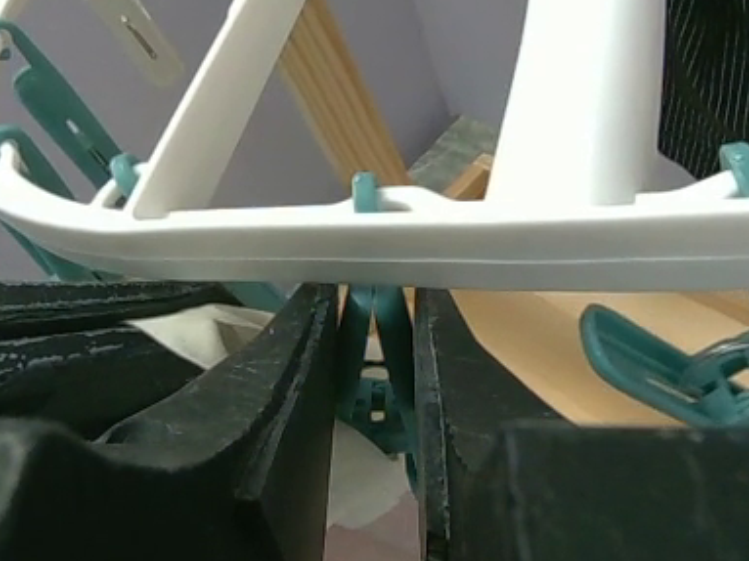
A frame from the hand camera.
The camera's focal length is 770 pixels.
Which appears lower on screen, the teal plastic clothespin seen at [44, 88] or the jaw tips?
The jaw tips
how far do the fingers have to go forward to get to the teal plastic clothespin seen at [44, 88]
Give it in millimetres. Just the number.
69
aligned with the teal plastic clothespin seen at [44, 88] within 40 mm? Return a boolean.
False
